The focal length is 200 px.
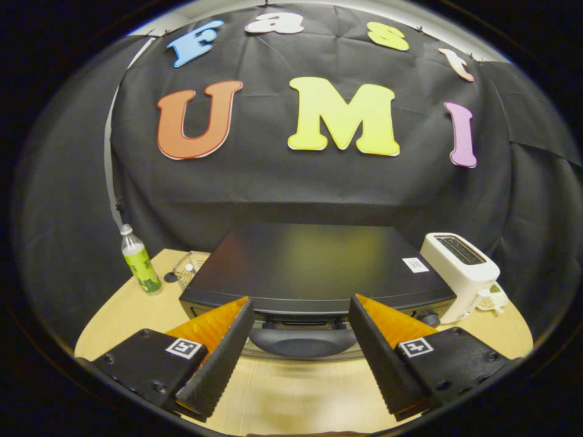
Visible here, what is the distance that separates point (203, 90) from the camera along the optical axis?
0.48 m

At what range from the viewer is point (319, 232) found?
1.107 feet

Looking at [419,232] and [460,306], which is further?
[419,232]

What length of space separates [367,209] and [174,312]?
594mm

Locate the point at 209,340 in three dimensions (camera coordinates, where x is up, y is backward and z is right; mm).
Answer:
(-74, -80, -45)

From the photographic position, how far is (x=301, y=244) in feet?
0.98

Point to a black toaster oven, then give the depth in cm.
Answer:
[309,264], 24.7 cm

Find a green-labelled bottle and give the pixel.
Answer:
(140, 262)

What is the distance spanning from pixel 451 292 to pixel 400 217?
1.427 ft

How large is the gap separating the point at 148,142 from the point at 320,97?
0.59 meters

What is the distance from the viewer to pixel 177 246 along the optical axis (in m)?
0.62

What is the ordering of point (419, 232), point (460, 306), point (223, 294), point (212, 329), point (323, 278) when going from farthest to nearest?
point (419, 232) → point (460, 306) → point (323, 278) → point (223, 294) → point (212, 329)

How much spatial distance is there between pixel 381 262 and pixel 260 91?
0.62 meters

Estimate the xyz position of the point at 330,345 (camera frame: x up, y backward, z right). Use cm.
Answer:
(-12.9, -14.0, 3.3)

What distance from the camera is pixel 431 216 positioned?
564mm

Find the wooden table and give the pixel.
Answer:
(297,394)

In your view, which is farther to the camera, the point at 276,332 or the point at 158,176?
the point at 158,176

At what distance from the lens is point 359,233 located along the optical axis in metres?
0.33

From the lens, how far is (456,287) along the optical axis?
0.25 m

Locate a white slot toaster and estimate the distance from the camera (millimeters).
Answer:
(462,273), 242 millimeters

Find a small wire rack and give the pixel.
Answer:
(189, 267)

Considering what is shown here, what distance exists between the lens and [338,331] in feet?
0.50
